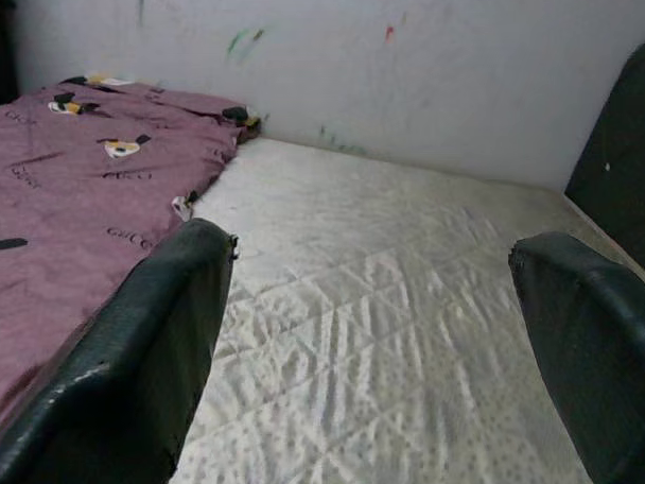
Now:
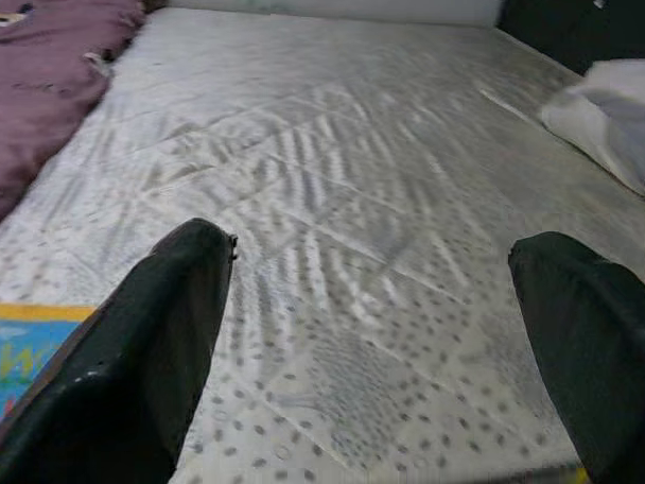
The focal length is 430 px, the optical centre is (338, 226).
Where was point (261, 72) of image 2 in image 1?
[322, 230]
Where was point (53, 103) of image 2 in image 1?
[132, 256]
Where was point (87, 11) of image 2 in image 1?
[189, 146]
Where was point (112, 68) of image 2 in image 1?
[194, 208]
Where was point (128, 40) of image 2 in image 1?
[215, 177]
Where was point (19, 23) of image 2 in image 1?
[133, 155]
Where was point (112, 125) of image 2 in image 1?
hidden
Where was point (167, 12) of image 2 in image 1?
[257, 143]
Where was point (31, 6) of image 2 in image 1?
[147, 137]
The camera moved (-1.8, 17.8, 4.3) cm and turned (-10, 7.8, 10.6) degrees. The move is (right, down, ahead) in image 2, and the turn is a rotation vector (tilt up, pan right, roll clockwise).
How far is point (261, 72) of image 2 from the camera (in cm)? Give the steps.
In image 1: (322, 230)
Lens distortion: small
Without the rotation = (322, 230) rotated by (10, -7.8, -10.6) degrees = (256, 163)
Disparity in y = 163 − 72 = 91 px
Pixels from centre = 163 − 226 = -63 px
Depth = (focal length × move down − pixels from centre × move ahead) ÷ disparity = (430 × 17.8 − (-63) × 4.3) ÷ 91 = (7654 − (-270.9)) ÷ 91 = 7924.9 ÷ 91 = 87.1 cm
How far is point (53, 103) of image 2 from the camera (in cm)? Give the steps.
In image 1: (132, 256)
Lens distortion: small
Without the rotation = (132, 256) rotated by (10, -7.8, -10.6) degrees = (59, 226)
Disparity in y = 226 − 103 = 123 px
Pixels from centre = 226 − 226 = 0 px
Depth = (focal length × move down − pixels from centre × move ahead) ÷ disparity = (430 × 17.8 − 0 × 4.3) ÷ 123 = (7654 − 0) ÷ 123 = 7654 ÷ 123 = 62.2 cm
